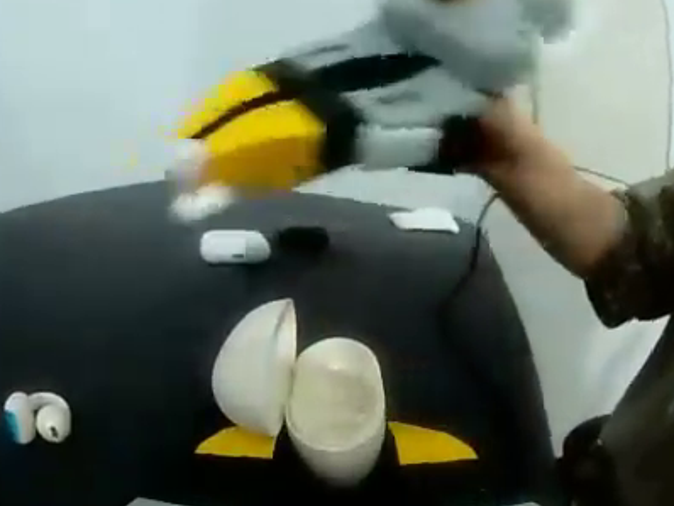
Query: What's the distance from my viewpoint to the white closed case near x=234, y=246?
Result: around 28.8 centimeters
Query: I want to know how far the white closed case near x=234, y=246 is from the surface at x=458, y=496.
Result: around 25.9 centimeters
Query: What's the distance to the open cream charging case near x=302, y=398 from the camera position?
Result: around 9.1 centimeters
